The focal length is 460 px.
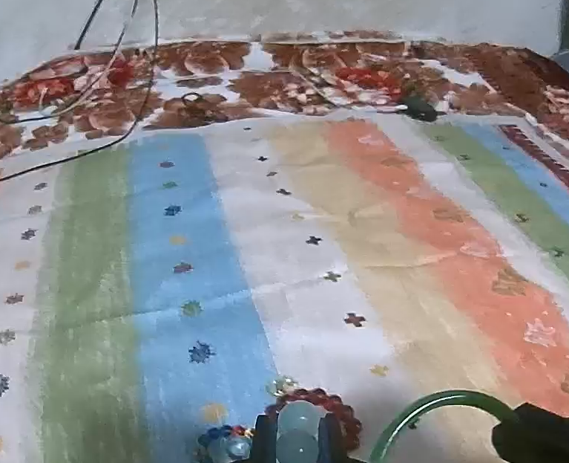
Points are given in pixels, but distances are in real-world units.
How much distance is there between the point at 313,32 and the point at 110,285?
82.6 cm

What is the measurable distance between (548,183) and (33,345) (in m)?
0.789

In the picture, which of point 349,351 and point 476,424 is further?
point 349,351

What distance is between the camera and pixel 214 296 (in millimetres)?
432

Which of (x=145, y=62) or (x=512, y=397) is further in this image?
(x=145, y=62)

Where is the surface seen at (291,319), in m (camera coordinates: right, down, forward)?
(0.007, 0.080, 0.408)

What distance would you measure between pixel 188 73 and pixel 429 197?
577 mm

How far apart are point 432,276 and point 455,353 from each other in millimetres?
104

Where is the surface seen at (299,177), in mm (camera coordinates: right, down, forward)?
(20, -75, 628)

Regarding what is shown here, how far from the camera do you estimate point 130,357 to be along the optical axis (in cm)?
36.9

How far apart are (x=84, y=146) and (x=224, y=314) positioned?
0.460 meters

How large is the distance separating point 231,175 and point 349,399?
14.85 inches

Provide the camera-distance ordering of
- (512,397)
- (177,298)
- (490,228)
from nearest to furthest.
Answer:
(512,397) → (177,298) → (490,228)

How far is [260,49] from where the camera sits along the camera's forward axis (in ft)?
3.105

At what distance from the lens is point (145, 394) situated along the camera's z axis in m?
0.338

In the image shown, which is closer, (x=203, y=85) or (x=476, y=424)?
(x=476, y=424)

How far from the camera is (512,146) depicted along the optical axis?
2.648 ft

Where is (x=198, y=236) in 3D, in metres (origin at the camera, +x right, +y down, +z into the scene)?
(-0.097, 0.004, 0.510)

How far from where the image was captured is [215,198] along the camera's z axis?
573 millimetres

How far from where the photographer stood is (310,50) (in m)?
0.966

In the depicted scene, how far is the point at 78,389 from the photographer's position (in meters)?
0.335

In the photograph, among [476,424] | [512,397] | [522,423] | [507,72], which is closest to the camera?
[522,423]

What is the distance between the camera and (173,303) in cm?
42.4
